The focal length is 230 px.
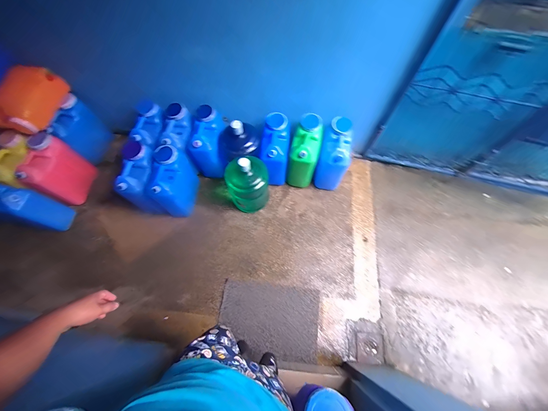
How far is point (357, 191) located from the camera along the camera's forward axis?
1723mm

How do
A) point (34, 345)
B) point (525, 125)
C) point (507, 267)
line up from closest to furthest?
1. point (34, 345)
2. point (525, 125)
3. point (507, 267)

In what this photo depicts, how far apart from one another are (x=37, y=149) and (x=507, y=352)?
10.002ft

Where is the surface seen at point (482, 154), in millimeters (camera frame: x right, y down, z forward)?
(1363, -332, 1525)

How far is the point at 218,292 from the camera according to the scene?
1485mm

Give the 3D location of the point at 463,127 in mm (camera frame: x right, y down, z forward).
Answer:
(1138, -470, 1401)

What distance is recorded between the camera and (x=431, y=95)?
4.112 ft

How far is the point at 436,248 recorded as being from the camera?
156.7 centimetres

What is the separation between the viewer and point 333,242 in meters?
1.604

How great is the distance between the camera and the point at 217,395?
36.9cm

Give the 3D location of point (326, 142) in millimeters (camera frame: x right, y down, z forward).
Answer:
(341, -408, 1503)

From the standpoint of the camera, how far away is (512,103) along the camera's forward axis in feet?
3.910

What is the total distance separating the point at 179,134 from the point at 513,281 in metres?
2.403

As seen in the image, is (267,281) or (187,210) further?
(187,210)

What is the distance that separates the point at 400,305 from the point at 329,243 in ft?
1.831

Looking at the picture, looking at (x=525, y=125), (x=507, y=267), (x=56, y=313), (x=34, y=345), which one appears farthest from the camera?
(x=507, y=267)

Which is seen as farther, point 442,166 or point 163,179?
point 442,166

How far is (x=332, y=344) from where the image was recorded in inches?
53.82

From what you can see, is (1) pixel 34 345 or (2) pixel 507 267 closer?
(1) pixel 34 345

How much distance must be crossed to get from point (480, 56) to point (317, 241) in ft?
4.082

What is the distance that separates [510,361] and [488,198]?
1074mm

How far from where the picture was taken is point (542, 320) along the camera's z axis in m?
1.432

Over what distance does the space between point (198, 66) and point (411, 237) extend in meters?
1.756
